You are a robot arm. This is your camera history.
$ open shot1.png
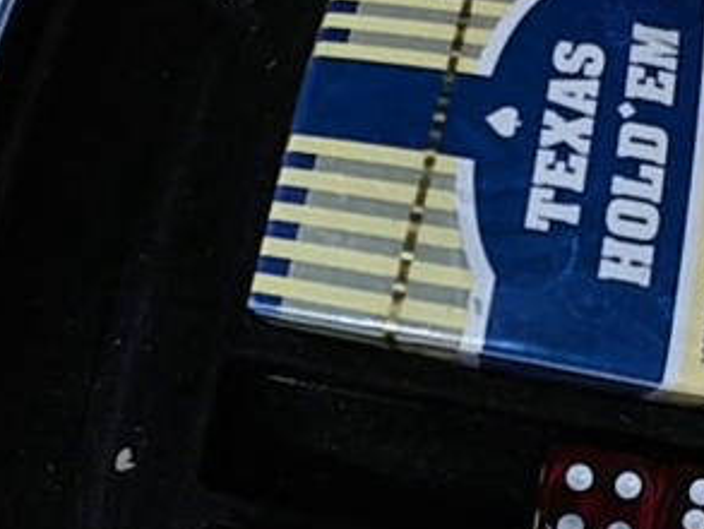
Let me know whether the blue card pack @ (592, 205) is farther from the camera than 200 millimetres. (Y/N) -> N
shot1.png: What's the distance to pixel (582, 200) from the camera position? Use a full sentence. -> The estimated depth of pixel (582, 200) from the camera is 106 millimetres.
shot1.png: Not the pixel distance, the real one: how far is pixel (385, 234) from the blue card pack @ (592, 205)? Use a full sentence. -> distance from pixel (385, 234) to the blue card pack @ (592, 205) is roughly 28 millimetres
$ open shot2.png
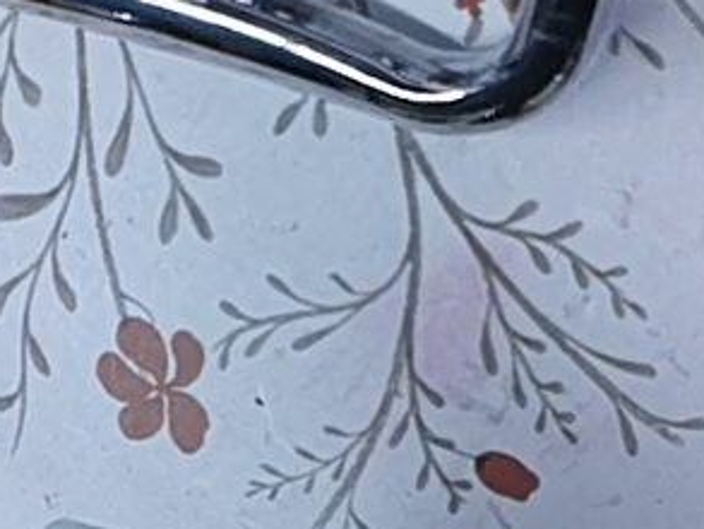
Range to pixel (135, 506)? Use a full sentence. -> The z-distance from the camera to pixel (135, 506) is 111 millimetres.
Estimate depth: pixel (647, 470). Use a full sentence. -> Pixel (647, 470) appears at a camera distance of 95 millimetres.
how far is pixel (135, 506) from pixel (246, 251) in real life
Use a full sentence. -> In the real scene, pixel (246, 251) and pixel (135, 506) are separated by 40 millimetres, point to point.
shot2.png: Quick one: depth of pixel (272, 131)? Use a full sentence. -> The distance between the lens and pixel (272, 131) is 103 millimetres.
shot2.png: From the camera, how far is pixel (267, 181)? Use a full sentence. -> Pixel (267, 181) has a depth from the camera of 103 millimetres.
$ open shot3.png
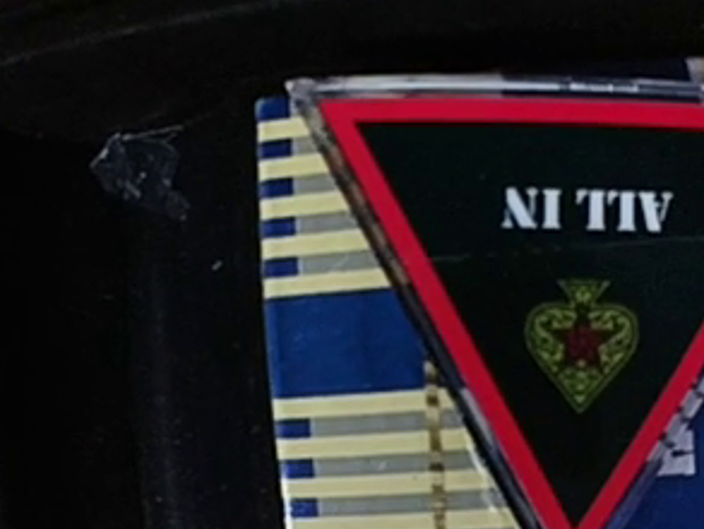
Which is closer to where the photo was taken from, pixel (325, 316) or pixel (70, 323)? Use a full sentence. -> Of pixel (325, 316) and pixel (70, 323), nearest the camera position is pixel (325, 316).
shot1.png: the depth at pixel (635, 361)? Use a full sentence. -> Seen from the camera, pixel (635, 361) lies at a depth of 100 millimetres.
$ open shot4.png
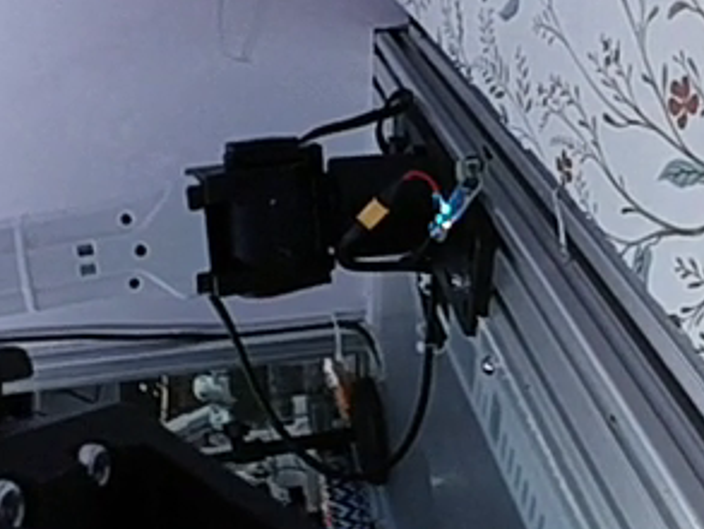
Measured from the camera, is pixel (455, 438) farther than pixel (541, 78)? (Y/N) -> Y
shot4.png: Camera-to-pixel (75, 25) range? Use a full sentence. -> The estimated depth of pixel (75, 25) from the camera is 614 millimetres.
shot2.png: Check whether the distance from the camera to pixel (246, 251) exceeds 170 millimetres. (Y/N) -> N
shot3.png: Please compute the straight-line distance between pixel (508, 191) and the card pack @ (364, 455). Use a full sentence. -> The card pack @ (364, 455) lies at a distance from pixel (508, 191) of about 37 millimetres.
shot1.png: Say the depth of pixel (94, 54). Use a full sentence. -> Measured from the camera, pixel (94, 54) is 136 millimetres away.
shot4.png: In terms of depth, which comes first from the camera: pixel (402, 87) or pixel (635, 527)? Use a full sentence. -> For pixel (402, 87) versus pixel (635, 527), closer to the camera is pixel (635, 527).
